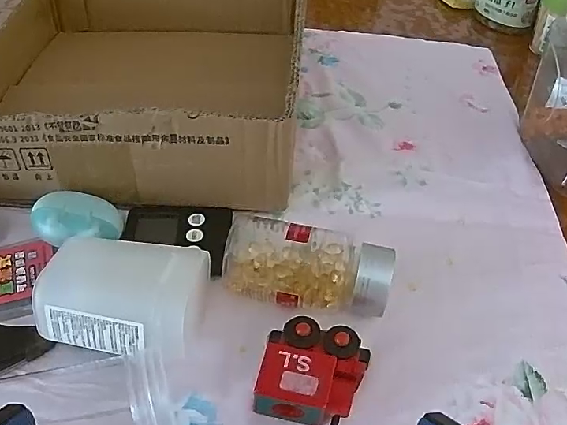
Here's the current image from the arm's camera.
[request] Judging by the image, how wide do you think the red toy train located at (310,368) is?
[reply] 0.051 m
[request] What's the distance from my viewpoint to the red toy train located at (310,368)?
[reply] 0.285 m
